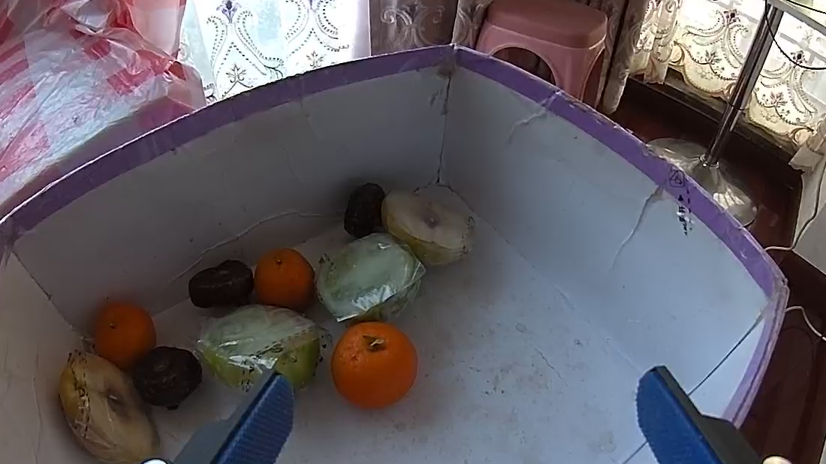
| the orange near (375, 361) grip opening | 4.2 cm |
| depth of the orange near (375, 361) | 21.4 cm |
